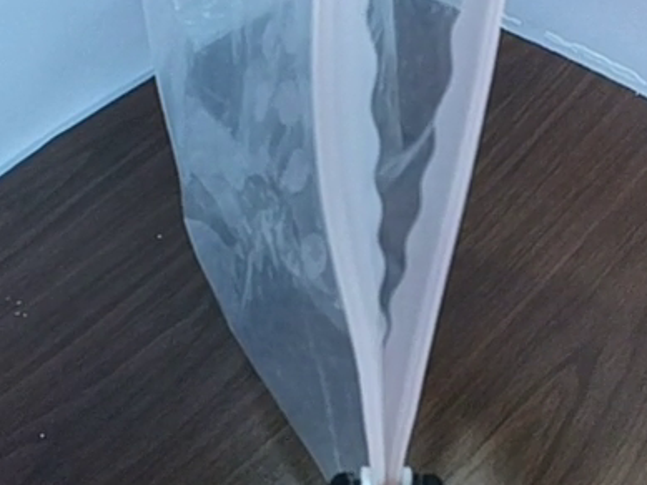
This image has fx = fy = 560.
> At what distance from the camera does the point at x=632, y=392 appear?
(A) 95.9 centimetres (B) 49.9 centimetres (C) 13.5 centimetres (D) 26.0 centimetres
D
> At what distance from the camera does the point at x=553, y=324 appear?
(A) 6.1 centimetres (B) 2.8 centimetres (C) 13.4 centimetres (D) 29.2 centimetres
D
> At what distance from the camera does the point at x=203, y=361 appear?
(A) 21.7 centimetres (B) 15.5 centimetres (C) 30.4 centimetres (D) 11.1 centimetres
C
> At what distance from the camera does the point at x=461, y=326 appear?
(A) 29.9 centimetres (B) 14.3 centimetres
A
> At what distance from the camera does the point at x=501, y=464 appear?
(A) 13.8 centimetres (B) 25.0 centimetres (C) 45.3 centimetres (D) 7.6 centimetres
B
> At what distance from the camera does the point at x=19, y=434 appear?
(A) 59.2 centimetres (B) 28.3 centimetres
B
